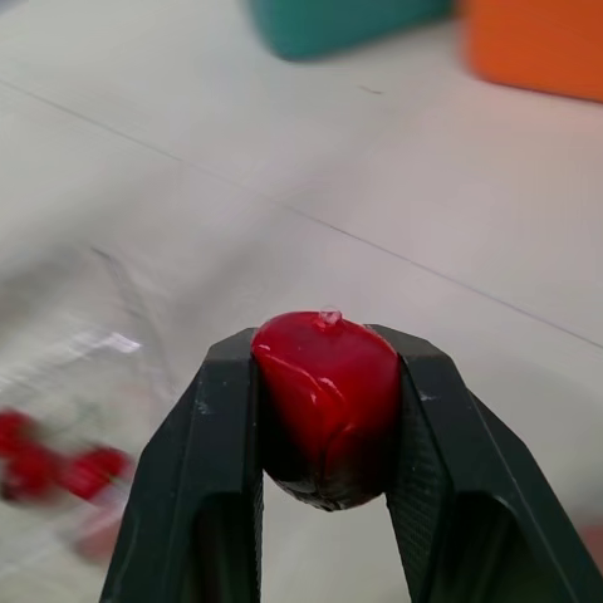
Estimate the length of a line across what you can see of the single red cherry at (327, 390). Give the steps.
Physical size ~ 3.1 cm
Endpoints: (323, 312), (335, 509)
Size in pixels = sqrt((335 - 323)**2 + (509 - 312)**2) = 197 px
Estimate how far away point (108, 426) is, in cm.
27.4
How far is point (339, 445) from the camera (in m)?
0.068
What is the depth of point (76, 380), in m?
0.298
